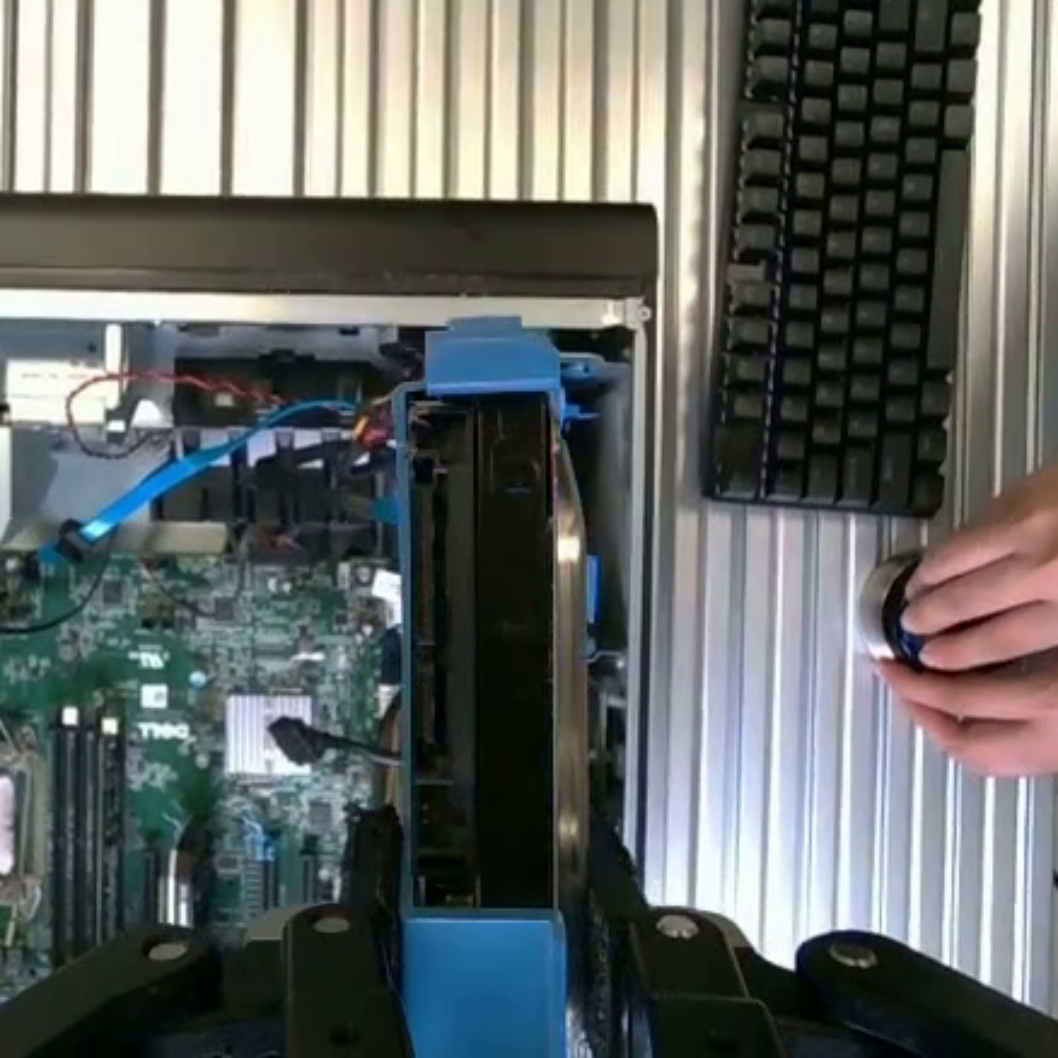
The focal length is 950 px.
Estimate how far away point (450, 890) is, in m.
0.127
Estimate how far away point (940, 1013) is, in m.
0.087
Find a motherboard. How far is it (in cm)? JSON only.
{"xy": [117, 721], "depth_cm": 48.4}
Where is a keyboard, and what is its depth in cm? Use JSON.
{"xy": [844, 192], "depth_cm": 49.0}
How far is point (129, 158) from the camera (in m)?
0.520
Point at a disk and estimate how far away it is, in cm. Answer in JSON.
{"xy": [479, 624], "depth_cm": 13.1}
